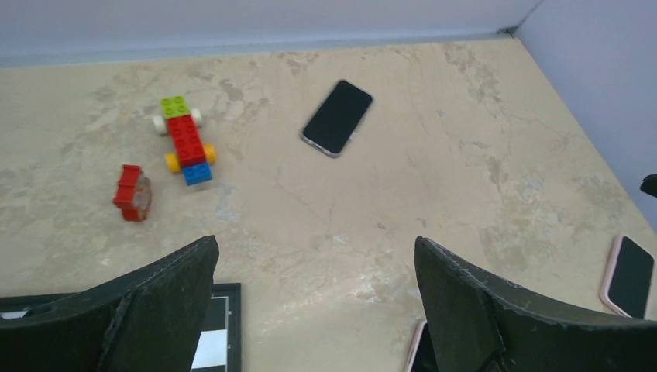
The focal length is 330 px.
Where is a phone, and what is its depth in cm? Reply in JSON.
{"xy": [327, 132], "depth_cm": 53.4}
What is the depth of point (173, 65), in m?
0.526
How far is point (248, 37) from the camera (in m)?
0.578
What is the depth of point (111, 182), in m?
0.427
